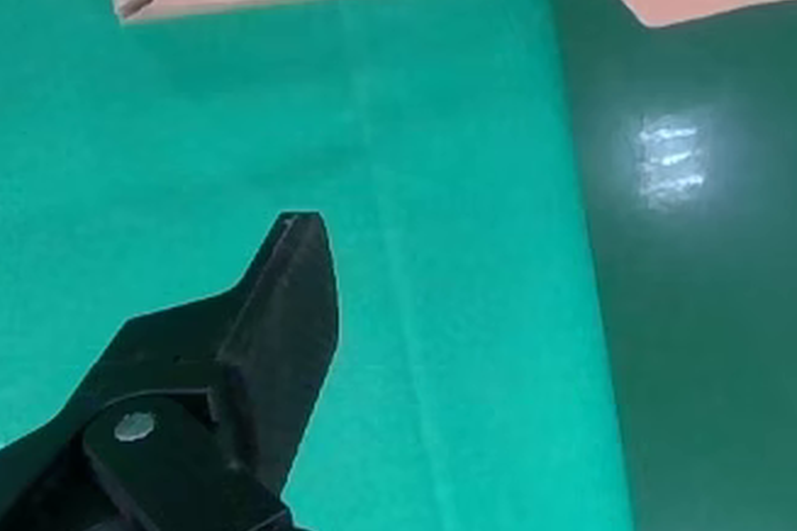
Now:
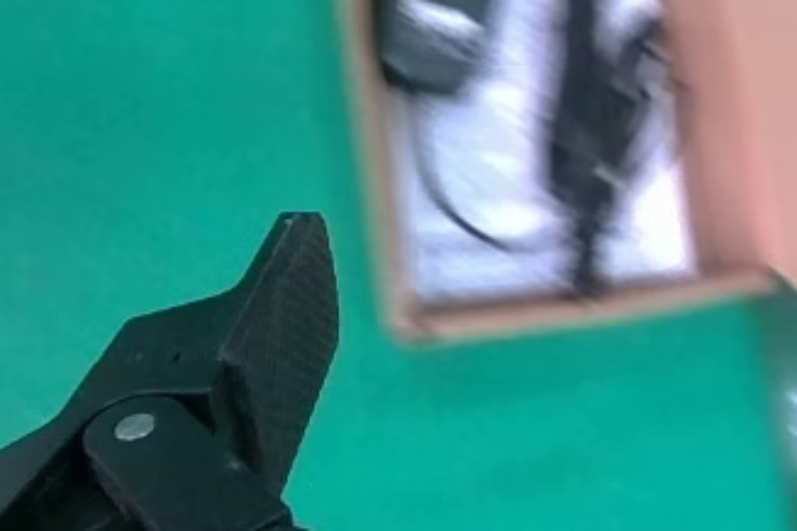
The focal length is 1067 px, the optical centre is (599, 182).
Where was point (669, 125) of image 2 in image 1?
out of view
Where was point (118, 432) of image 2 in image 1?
on the gripper
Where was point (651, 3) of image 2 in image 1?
out of view
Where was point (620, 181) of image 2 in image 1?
out of view
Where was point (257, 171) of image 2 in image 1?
out of view
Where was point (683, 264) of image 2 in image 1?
out of view
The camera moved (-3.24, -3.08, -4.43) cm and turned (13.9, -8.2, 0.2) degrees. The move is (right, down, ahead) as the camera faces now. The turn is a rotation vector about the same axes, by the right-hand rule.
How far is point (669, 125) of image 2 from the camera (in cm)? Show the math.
Same point in image 1: out of view, so can't triangulate
Depth ≈ 55.4 cm
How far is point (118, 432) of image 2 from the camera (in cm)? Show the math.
Same point in image 1: it moves with the camera, so can't triangulate
Depth ≈ 9.9 cm
